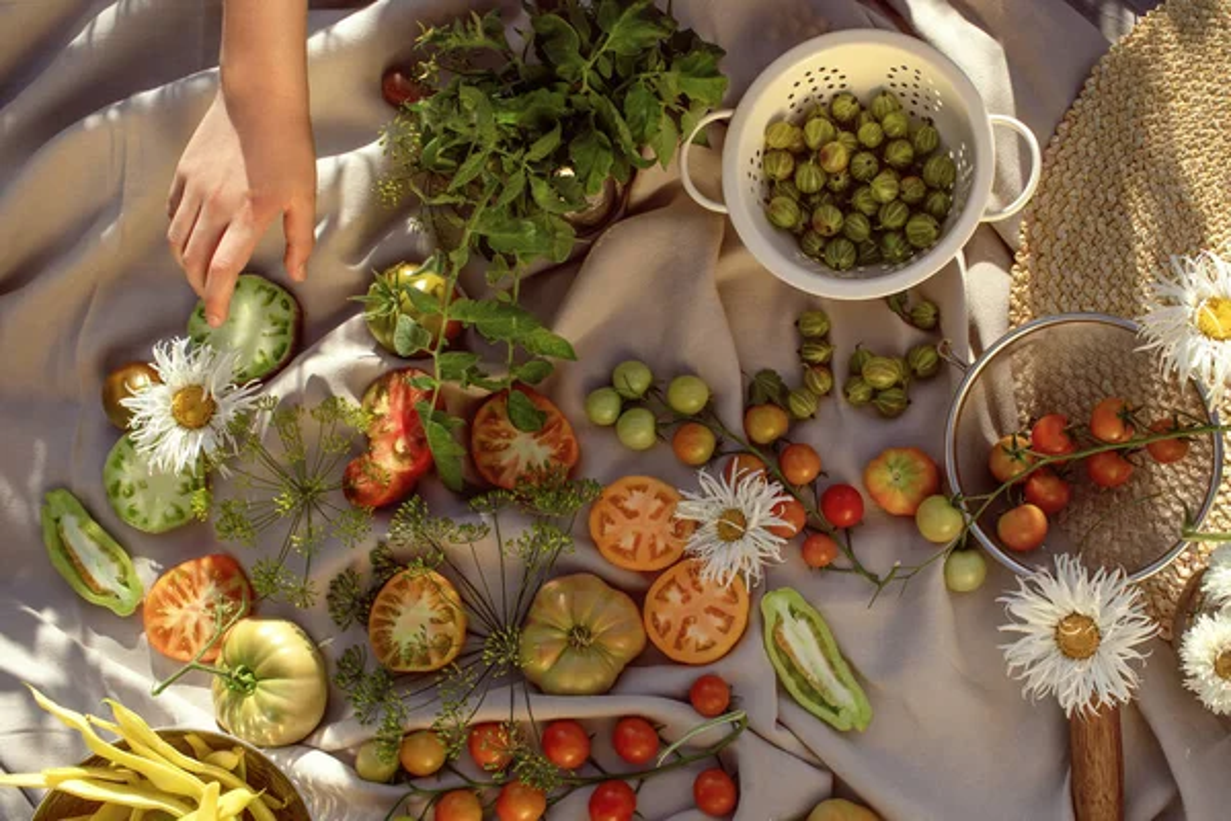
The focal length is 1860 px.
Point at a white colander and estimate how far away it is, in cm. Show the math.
Pixel: (860, 79)
Edge pixels: (684, 181), (1024, 124)
Apparent span = sqrt((1024 - 684)^2 + (181 - 124)^2) = 345 px
True span ≈ 23.7 cm
Depth = focal length * true span / apparent span = 1860 * 23.7 / 345 = 127.8 cm
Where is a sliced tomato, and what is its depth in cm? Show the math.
Pixel: (193, 606)
Edge pixels: (152, 647), (239, 563)
Apparent span = sqrt((239 - 152)^2 + (647 - 563)^2) = 121 px
True span ≈ 8.4 cm
Depth = focal length * true span / apparent span = 1860 * 8.4 / 121 = 129.1 cm
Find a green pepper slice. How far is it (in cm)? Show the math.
Pixel: (811, 661)
Edge pixels: (768, 594), (860, 731)
Apparent span = sqrt((860 - 768)^2 + (731 - 594)^2) = 165 px
True span ≈ 11.4 cm
Depth = focal length * true span / apparent span = 1860 * 11.4 / 165 = 128.5 cm
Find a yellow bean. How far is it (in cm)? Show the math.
Pixel: (122, 756)
Edge pixels: (31, 690), (200, 797)
Apparent span = sqrt((200 - 31)^2 + (797 - 690)^2) = 200 px
True span ≈ 12.4 cm
Depth = focal length * true span / apparent span = 1860 * 12.4 / 200 = 115.3 cm
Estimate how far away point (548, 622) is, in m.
1.275
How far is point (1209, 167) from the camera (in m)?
1.266
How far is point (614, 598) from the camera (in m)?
1.284
